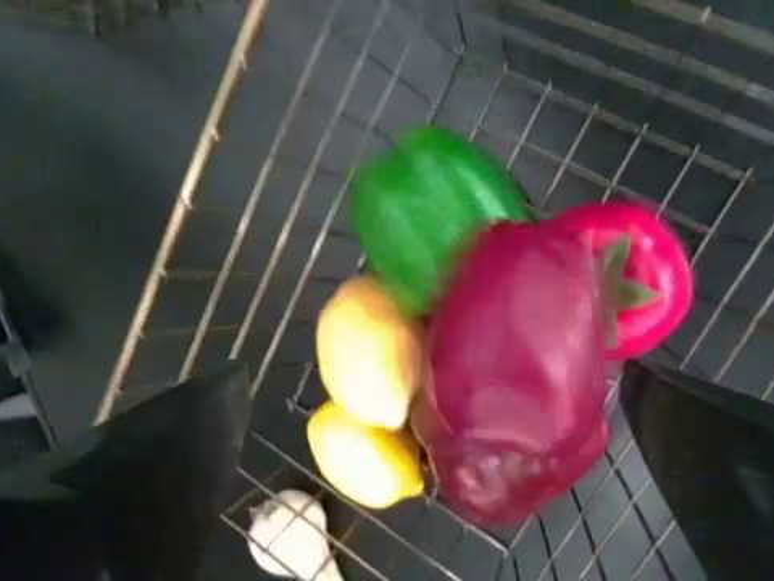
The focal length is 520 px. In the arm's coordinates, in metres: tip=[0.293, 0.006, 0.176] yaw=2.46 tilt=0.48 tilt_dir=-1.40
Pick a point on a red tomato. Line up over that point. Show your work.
Red tomato: pixel (652, 275)
Spot straight below the gripper: (503, 337)
Offset right in the picture ≈ 0.048 m
Offset up in the picture ≈ 0.021 m
Picture right, in the arm's axes = (cos(yaw), sin(yaw)) = (cos(2.46), sin(2.46)) = (-0.777, 0.630)
Picture up, in the arm's axes = (-sin(yaw), cos(yaw)) = (-0.630, -0.777)
Move = offset right · picture right + offset up · picture up = 0.048 · (-0.777, 0.630) + 0.021 · (-0.630, -0.777) = (-0.051, 0.014) m
Target = tip + move = (0.293, 0.006) + (-0.051, 0.014) = (0.242, 0.020) m
Length of the move = √((-0.051)² + 0.014²) = 0.053 m
Lined up before moving (within 0.02 m)? 0.053 ≥ 0.02, so no
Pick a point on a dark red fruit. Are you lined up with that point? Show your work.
Dark red fruit: pixel (515, 380)
Spot straight below the gripper: (503, 337)
Offset right in the picture ≈ 0.003 m
Offset up in the picture ≈ -0.015 m
Picture right, in the arm's axes = (cos(yaw), sin(yaw)) = (cos(2.46), sin(2.46)) = (-0.777, 0.630)
Picture up, in the arm's axes = (-sin(yaw), cos(yaw)) = (-0.630, -0.777)
Move = offset right · picture right + offset up · picture up = 0.003 · (-0.777, 0.630) + (-0.015) · (-0.630, -0.777) = (0.007, 0.014) m
Target = tip + move = (0.293, 0.006) + (0.007, 0.014) = (0.300, 0.020) m
Length of the move = √(0.007² + 0.014²) = 0.016 m
Lined up (within 0.02 m)? 0.016 < 0.02, so yes
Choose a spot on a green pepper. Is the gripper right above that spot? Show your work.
Green pepper: pixel (426, 200)
Spot straight below the gripper: (503, 337)
Offset right in the picture ≈ -0.039 m
Offset up in the picture ≈ 0.052 m
Picture right, in the arm's axes = (cos(yaw), sin(yaw)) = (cos(2.46), sin(2.46)) = (-0.777, 0.630)
Picture up, in the arm's axes = (-sin(yaw), cos(yaw)) = (-0.630, -0.777)
Move = offset right · picture right + offset up · picture up = -0.039 · (-0.777, 0.630) + 0.052 · (-0.630, -0.777) = (-0.002, -0.065) m
Target = tip + move = (0.293, 0.006) + (-0.002, -0.065) = (0.291, -0.059) m
Length of the move = √((-0.002)² + (-0.065)²) = 0.065 m
Lined up (within 0.02 m)? 0.065 ≥ 0.02, so no
